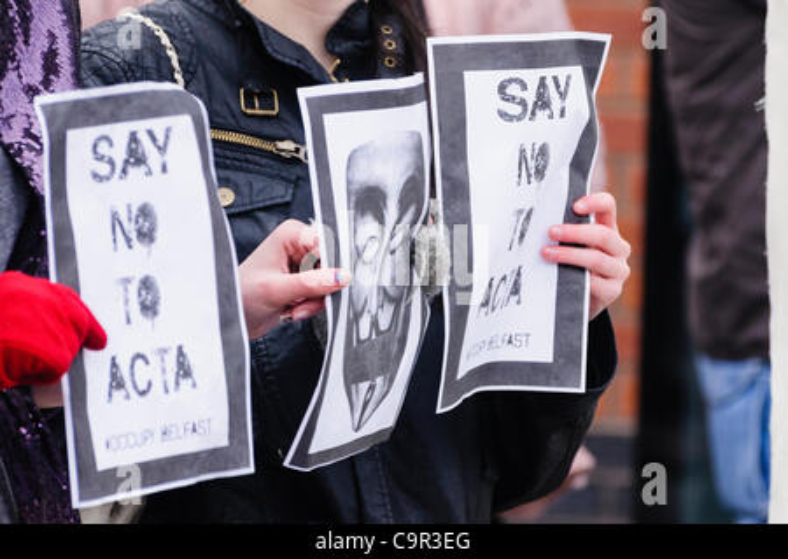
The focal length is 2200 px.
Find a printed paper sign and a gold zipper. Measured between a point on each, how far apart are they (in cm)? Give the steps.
Printed paper sign: pixel (146, 291), depth ~ 159.6 cm
Gold zipper: pixel (261, 144), depth ~ 171.3 cm
Offset across the image ~ 13.7 cm
Depth offset = 171.3 - 159.6 = 11.7 cm
Distance = sqrt(offset across the image**2 + depth offset**2) = sqrt(13.7**2 + 11.7**2) = 18.0 cm
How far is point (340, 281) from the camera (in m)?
1.622
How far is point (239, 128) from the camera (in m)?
1.708
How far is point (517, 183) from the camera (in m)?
1.726
